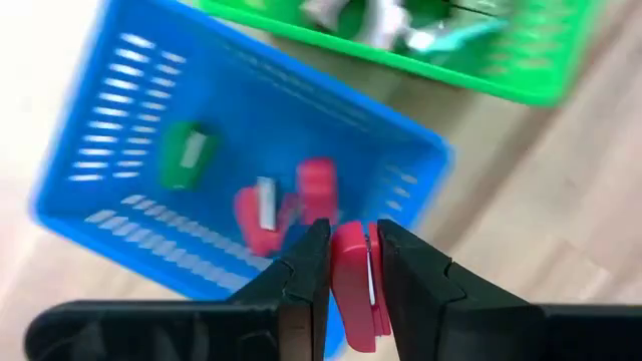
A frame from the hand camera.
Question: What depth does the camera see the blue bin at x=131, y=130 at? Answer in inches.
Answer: The blue bin at x=131, y=130 appears at a camera distance of 6.9 inches.

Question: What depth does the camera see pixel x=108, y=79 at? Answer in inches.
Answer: Pixel x=108, y=79 appears at a camera distance of 5.8 inches.

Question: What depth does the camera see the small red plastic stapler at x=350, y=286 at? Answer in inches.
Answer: The small red plastic stapler at x=350, y=286 appears at a camera distance of 3.7 inches.

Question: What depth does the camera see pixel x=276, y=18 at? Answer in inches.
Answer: Pixel x=276, y=18 appears at a camera distance of 6.7 inches.

